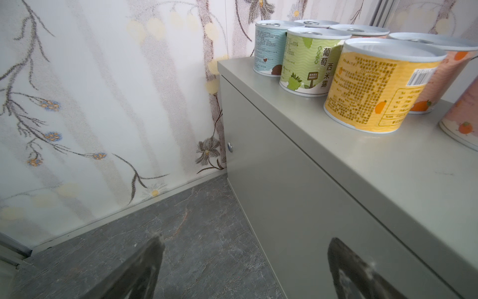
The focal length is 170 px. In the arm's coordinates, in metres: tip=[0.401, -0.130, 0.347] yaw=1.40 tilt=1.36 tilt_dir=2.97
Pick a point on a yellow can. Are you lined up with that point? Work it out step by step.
Yellow can: at (386, 70)
Spot straight below the gripper: (243, 243)
Gap right in the image ≈ 0.112 m
Gap up in the image ≈ 0.093 m
Image right, in the arm's axes = (cos(yaw), sin(yaw)) = (cos(1.40), sin(1.40)) = (0.170, 0.985)
Image up, in the arm's axes = (-sin(yaw), cos(yaw)) = (-0.985, 0.170)
Move = gap right · image right + gap up · image up = 0.112 · (0.170, 0.985) + 0.093 · (-0.985, 0.170) = (-0.073, 0.126) m
New position = tip + move = (0.401, -0.130) + (-0.073, 0.126) = (0.328, -0.004) m
Distance to move = √((-0.073)² + 0.126²) = 0.146 m
Lined up (within 0.02 m)? 0.146 ≥ 0.02, so no
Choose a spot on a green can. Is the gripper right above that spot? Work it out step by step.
Green can: at (312, 51)
Spot straight below the gripper: (243, 243)
Gap right in the image ≈ 0.079 m
Gap up in the image ≈ 0.166 m
Image right, in the arm's axes = (cos(yaw), sin(yaw)) = (cos(1.40), sin(1.40)) = (0.170, 0.985)
Image up, in the arm's axes = (-sin(yaw), cos(yaw)) = (-0.985, 0.170)
Move = gap right · image right + gap up · image up = 0.079 · (0.170, 0.985) + 0.166 · (-0.985, 0.170) = (-0.150, 0.106) m
New position = tip + move = (0.401, -0.130) + (-0.150, 0.106) = (0.251, -0.024) m
Distance to move = √((-0.150)² + 0.106²) = 0.184 m
Lined up (within 0.02 m)? 0.184 ≥ 0.02, so no
